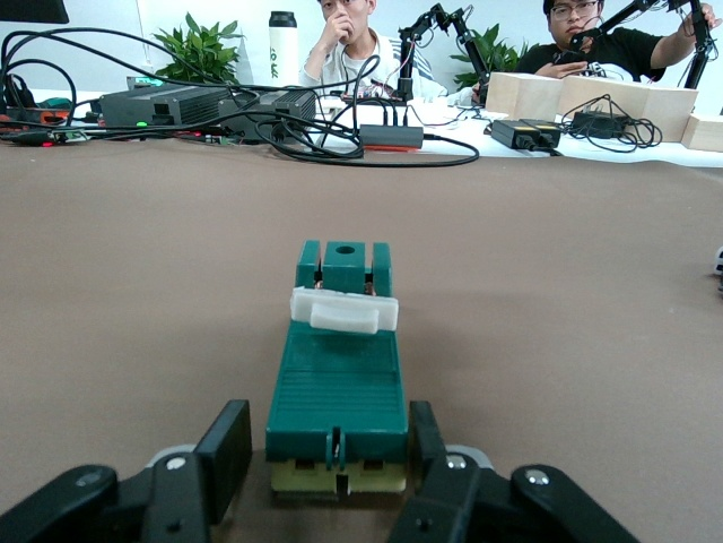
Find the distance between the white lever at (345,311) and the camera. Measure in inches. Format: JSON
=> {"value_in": 6.0}
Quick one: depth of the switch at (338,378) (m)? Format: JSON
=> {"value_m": 0.149}
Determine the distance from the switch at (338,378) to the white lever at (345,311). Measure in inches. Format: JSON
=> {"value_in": 0.9}
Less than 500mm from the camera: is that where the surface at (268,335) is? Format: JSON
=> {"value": true}
